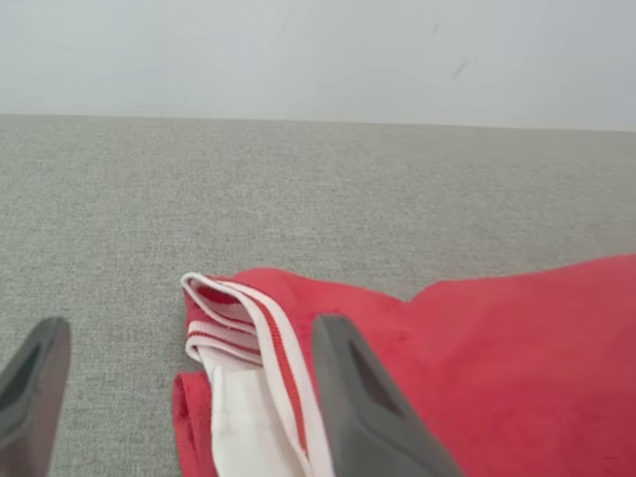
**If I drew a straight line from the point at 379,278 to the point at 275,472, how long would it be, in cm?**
Roughly 12.8 centimetres.

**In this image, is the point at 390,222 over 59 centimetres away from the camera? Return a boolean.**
False

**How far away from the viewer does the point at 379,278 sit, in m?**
Roughly 0.270 metres.

